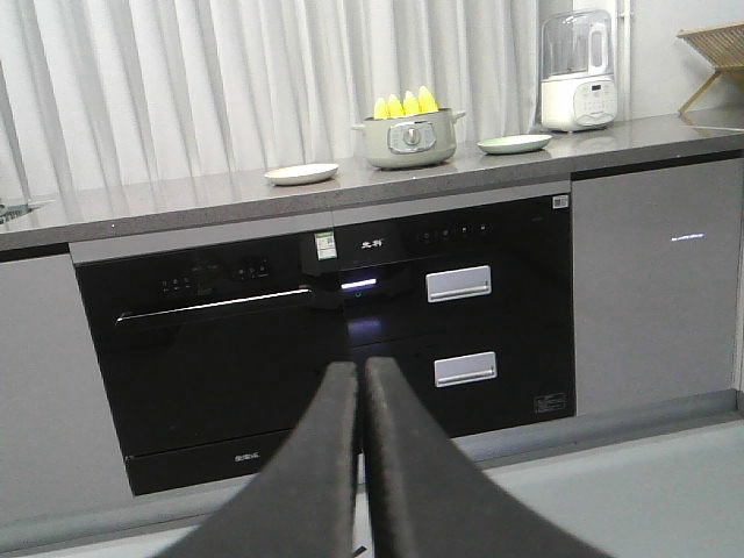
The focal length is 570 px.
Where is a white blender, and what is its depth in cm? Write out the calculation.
Position in the image: (577, 86)
Edge pixels: (541, 70), (612, 70)
Size in the image = 612 - 541 = 71 px
True size: about 22.4 cm
Distance from the camera = focal length * true size / size in the image = 570 * 22.4 / 71 = 179.8 cm
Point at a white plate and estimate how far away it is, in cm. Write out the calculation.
Position in the image: (319, 171)
Edge pixels: (268, 178), (336, 170)
Size in the image = sqrt((336 - 268)^2 + (178 - 170)^2) = 68 px
True size: about 17.4 cm
Distance from the camera = focal length * true size / size in the image = 570 * 17.4 / 68 = 145.9 cm
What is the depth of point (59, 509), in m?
1.46
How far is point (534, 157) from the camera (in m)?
1.43
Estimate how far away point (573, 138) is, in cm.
170.4
